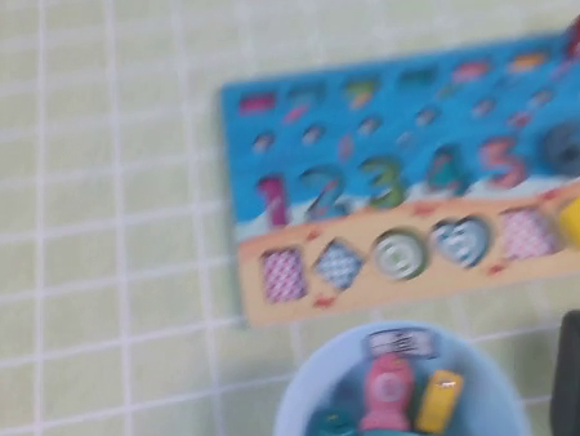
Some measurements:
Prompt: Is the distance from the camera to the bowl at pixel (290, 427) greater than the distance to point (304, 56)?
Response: no

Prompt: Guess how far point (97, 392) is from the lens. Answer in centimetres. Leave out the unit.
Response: 43.9

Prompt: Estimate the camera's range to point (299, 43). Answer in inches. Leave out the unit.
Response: 22.0

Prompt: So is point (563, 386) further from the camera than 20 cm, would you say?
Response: no

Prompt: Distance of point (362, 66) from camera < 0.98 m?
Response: yes

